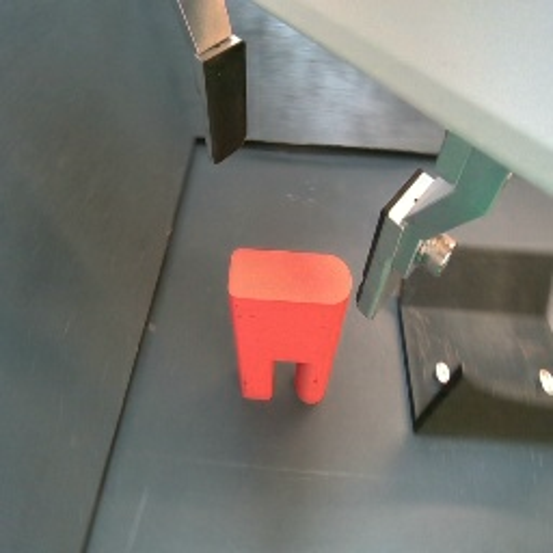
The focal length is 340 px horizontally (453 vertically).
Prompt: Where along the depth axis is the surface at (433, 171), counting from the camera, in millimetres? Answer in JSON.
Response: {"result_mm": 361}

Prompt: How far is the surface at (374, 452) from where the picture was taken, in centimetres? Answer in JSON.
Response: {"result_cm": 23.3}

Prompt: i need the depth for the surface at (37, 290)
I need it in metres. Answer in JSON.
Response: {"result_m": 0.215}

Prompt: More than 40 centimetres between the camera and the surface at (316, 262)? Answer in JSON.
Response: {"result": false}

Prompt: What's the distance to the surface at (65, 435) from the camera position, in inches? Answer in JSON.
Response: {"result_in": 8.2}

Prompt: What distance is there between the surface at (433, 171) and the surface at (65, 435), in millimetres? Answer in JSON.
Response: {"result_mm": 374}

